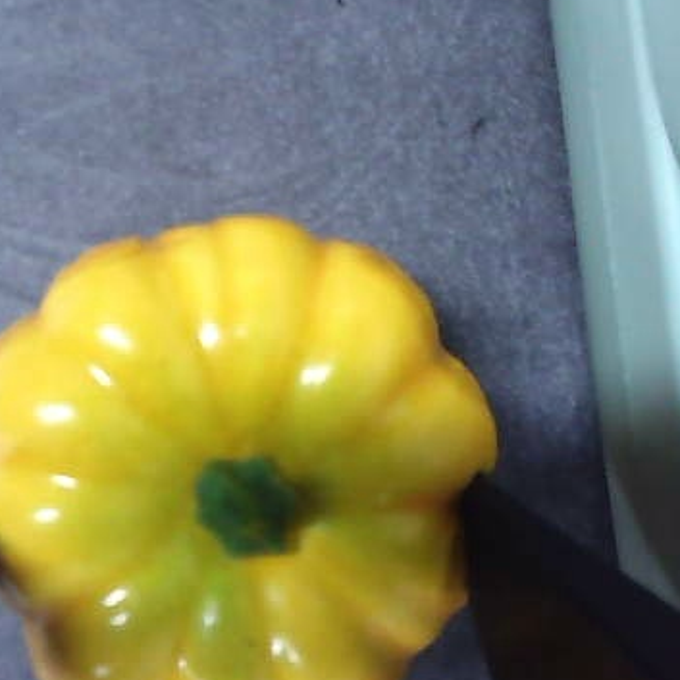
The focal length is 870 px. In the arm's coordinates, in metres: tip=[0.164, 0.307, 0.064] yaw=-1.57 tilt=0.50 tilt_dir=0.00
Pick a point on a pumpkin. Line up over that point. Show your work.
Pumpkin: pixel (230, 470)
Where the gripper would land: (224, 514)
Offset right in the picture ≈ 0.000 m
Offset up in the picture ≈ 0.007 m
Picture right, in the arm's axes = (cos(yaw), sin(yaw)) = (cos(-1.57), sin(-1.57)) = (0.001, -1.000)
Picture up, in the arm's axes = (-sin(yaw), cos(yaw)) = (1.000, 0.001)
Move = offset right × picture right + offset up × picture up = 0.000 × (0.001, -1.000) + 0.007 × (1.000, 0.001) = (0.007, 0.000) m
New position = tip + move = (0.164, 0.307) + (0.007, 0.000) = (0.171, 0.307) m
Length of the move = √(0.007² + 0.000²) = 0.007 m
Lined up already (within 0.02 m)? 0.007 < 0.02, so yes
